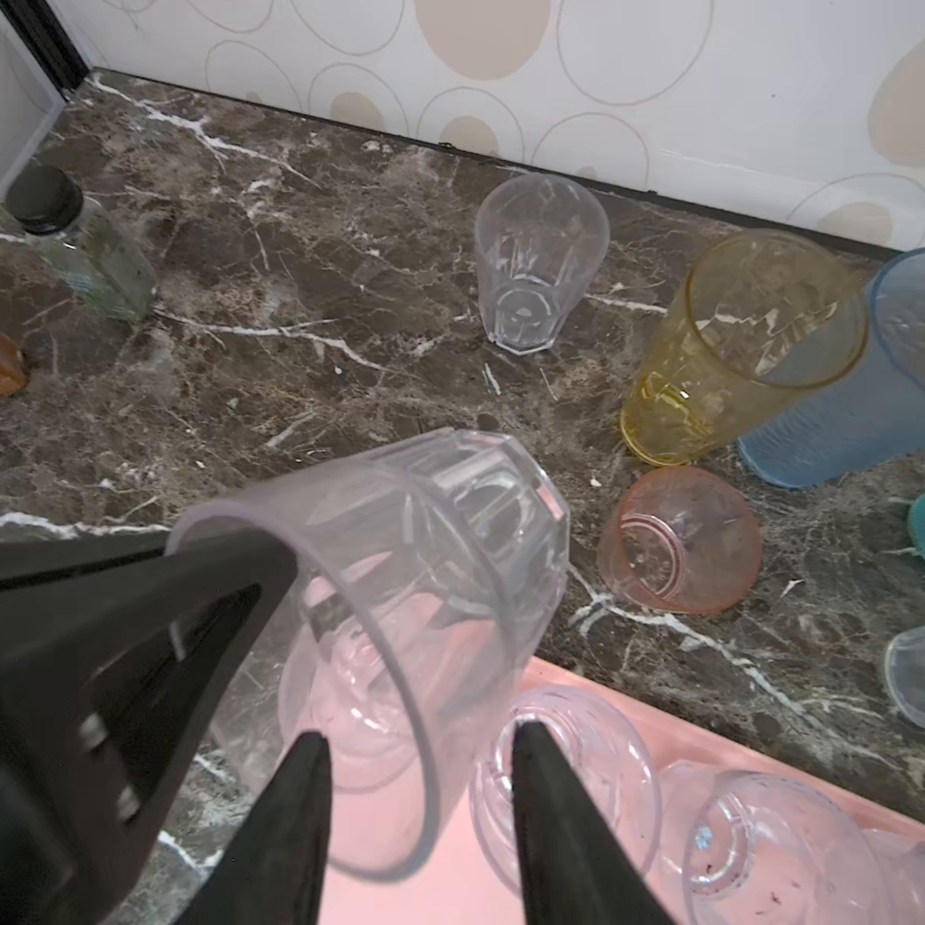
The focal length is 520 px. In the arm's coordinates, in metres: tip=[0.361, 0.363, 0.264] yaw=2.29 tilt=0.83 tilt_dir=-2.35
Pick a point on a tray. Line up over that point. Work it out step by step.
Tray: at (456, 891)
Going straight down, the gripper lands at: (449, 693)
Error right in the picture ≈ 0.001 m
Error up in the picture ≈ -0.097 m
Picture right, in the arm's axes = (cos(yaw), sin(yaw)) = (cos(2.29), sin(2.29)) = (-0.659, 0.752)
Picture up, in the arm's axes = (-sin(yaw), cos(yaw)) = (-0.752, -0.659)
Move = error right · picture right + error up · picture up = 0.001 · (-0.659, 0.752) + (-0.097) · (-0.752, -0.659) = (0.072, 0.065) m
Goal = tip + move = (0.361, 0.363) + (0.072, 0.065) = (0.433, 0.428) m
Length of the move = √(0.072² + 0.065²) = 0.097 m
Lined up before the move (within 0.02 m)? 0.097 ≥ 0.02, so no
